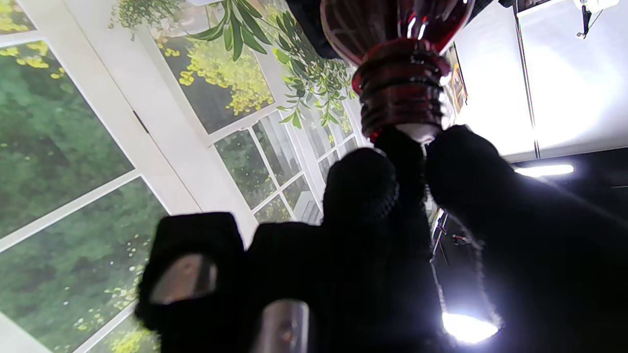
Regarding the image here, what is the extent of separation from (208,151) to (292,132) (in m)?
0.227

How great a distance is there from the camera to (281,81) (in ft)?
2.128

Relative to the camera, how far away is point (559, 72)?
2164mm

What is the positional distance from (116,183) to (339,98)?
0.627 m

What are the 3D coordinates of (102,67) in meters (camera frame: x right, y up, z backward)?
(-0.319, 0.156, -0.387)

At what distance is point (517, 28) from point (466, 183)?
9.430 feet

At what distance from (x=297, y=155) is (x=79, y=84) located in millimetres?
426

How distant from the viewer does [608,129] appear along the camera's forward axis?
217.5 cm

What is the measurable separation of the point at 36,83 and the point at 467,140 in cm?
49.4

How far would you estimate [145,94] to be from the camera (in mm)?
428

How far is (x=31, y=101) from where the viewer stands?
333mm

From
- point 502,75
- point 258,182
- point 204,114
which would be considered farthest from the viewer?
point 502,75

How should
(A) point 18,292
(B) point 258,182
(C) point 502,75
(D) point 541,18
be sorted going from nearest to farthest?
(A) point 18,292 < (B) point 258,182 < (D) point 541,18 < (C) point 502,75

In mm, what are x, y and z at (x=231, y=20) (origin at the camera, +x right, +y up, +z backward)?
(-184, 316, -547)

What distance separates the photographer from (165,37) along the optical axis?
0.450m

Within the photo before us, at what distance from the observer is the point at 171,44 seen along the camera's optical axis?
45.6 cm

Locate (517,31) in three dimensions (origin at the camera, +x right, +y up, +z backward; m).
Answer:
(1.607, 1.175, -2.169)

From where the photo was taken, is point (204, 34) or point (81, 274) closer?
point (81, 274)

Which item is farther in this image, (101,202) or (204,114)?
(204,114)

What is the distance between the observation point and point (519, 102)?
2.387 meters

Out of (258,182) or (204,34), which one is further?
(258,182)

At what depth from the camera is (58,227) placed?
0.351m

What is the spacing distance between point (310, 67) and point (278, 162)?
0.298 m
